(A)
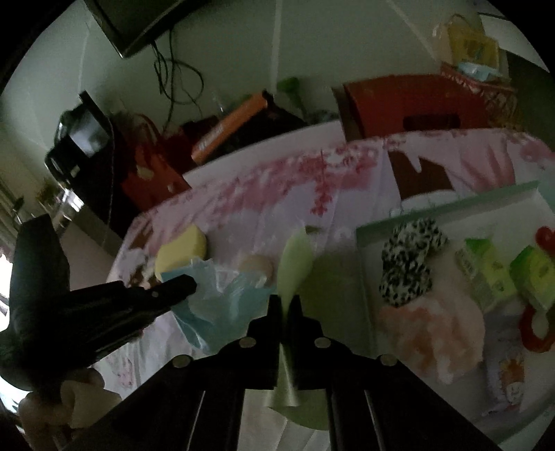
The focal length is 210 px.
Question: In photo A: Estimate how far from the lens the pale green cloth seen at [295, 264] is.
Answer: approx. 12.8 cm

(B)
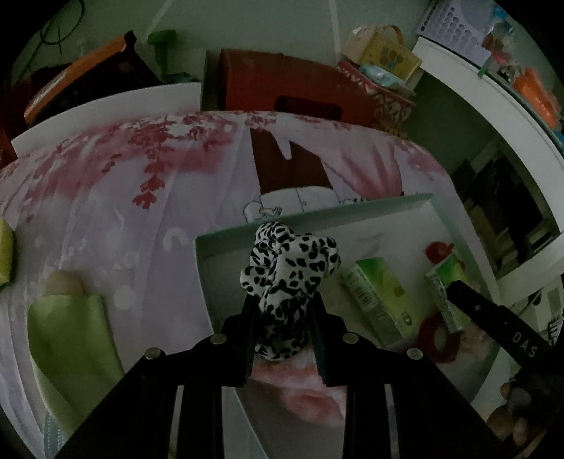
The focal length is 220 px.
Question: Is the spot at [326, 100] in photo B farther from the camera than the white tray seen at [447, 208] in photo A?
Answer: yes

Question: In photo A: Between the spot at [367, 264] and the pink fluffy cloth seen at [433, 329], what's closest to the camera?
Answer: the pink fluffy cloth seen at [433, 329]

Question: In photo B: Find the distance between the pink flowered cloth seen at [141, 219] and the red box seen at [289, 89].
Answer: approx. 33.5 cm

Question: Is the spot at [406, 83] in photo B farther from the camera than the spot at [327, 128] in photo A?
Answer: yes

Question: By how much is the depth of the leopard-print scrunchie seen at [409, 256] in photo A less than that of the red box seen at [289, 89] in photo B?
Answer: 17.9 cm

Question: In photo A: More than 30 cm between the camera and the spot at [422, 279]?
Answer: no

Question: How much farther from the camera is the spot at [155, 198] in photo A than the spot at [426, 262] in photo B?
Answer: 39.2 cm

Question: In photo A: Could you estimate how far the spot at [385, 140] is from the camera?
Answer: approx. 30.7 cm

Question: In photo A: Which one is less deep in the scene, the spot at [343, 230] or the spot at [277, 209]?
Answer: the spot at [343, 230]

